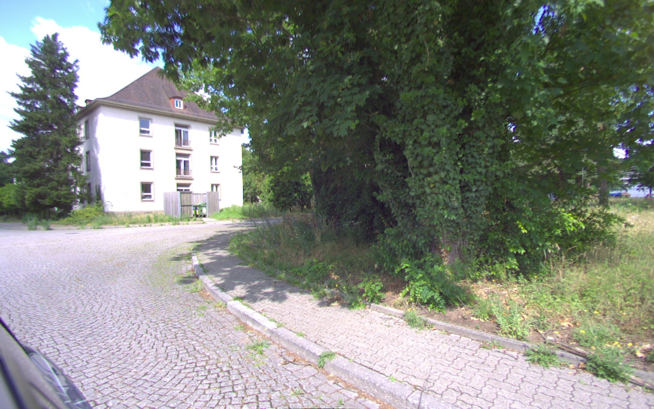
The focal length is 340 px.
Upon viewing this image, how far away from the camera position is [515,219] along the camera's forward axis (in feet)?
17.4

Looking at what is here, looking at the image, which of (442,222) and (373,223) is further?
(373,223)

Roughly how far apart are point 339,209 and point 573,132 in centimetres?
643

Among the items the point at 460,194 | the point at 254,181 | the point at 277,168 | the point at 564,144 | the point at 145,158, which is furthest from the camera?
the point at 254,181

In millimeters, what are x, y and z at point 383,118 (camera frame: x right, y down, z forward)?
(869, -1164, 4777)

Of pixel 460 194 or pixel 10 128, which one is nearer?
pixel 460 194

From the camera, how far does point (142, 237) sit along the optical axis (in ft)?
57.2

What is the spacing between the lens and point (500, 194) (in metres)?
5.34

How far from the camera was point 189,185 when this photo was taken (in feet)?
137

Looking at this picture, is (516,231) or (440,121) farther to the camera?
(516,231)

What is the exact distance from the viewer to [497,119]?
15.7ft

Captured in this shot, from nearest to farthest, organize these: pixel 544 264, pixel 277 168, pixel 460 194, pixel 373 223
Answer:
pixel 460 194
pixel 544 264
pixel 373 223
pixel 277 168

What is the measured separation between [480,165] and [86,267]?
31.4 feet

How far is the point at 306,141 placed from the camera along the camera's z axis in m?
10.1

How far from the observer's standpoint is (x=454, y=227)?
4889mm

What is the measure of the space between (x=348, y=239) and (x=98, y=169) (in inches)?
1424

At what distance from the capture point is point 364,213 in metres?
9.99

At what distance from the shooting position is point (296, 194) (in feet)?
120

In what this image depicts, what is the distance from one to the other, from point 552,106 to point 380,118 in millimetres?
2185

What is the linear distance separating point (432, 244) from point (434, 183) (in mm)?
860

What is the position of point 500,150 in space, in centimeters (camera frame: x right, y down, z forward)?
(255, -73, 486)

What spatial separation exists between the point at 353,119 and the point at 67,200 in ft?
120

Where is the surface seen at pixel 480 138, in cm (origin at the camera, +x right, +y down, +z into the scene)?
(224, -89, 480)
